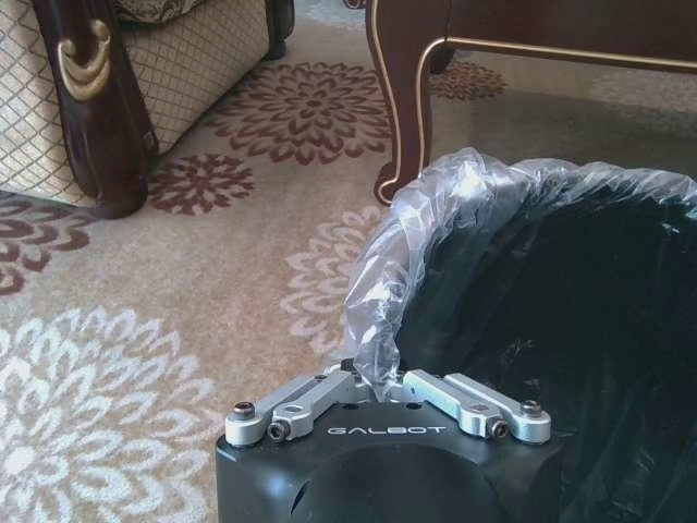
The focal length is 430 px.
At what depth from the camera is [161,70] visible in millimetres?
807

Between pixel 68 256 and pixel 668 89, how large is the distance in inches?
63.80

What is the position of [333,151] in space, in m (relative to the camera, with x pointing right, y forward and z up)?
(-0.040, 0.980, 0.266)

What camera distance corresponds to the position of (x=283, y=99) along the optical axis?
1.159 m

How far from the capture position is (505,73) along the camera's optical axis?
1330mm

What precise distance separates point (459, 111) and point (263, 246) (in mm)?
693

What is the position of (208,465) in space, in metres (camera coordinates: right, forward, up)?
(-0.165, 0.495, -0.228)

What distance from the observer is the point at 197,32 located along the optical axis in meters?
0.892

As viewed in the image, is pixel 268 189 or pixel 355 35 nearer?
pixel 268 189

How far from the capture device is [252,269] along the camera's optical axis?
0.717 metres

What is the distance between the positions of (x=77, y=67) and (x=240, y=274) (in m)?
0.375

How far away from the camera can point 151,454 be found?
1.644 feet

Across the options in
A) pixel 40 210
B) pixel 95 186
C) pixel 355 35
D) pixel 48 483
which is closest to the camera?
pixel 48 483

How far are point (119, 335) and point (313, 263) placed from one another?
312 mm

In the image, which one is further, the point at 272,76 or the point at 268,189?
the point at 272,76

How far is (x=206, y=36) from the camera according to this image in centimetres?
92.8

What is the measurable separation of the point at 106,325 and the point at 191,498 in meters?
0.296

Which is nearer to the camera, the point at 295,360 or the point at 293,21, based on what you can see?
the point at 295,360

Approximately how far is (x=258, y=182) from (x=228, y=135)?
213 millimetres

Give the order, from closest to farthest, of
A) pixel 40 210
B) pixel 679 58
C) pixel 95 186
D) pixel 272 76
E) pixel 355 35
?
pixel 679 58
pixel 95 186
pixel 40 210
pixel 272 76
pixel 355 35

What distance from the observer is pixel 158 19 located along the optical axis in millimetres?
727

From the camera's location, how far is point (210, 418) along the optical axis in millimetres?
534

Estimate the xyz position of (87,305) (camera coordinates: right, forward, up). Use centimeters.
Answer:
(-40.4, 65.3, -5.6)
